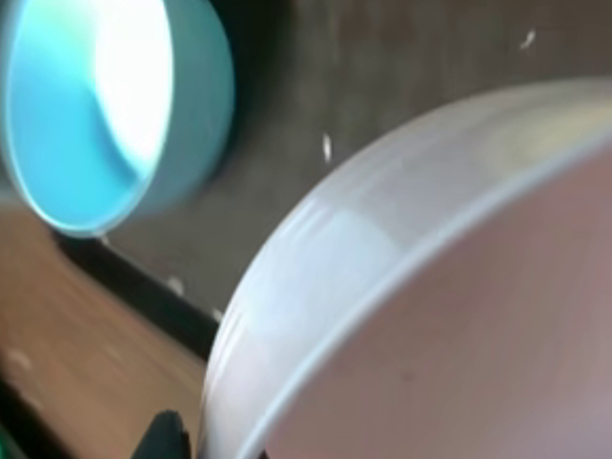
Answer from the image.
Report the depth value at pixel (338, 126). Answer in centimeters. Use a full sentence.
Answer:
In camera coordinates, pixel (338, 126) has a depth of 25.1 centimeters.
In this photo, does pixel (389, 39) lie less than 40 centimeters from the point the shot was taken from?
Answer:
Yes
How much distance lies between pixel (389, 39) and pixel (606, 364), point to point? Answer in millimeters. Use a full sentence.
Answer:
In the real scene, pixel (389, 39) and pixel (606, 364) are separated by 141 millimeters, point to point.
